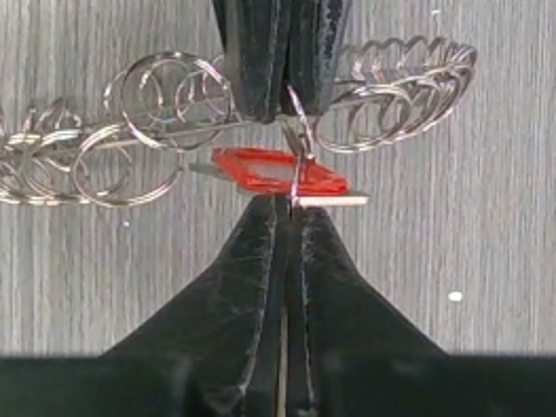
| distance from camera to the surface at [423, 307] (inches) | 13.1 |
| the surface at [125, 320] depth estimate (inches) | 11.9 |
| the surface at [223, 233]/the surface at [11, 411] farther from lens | surface at [223, 233] |
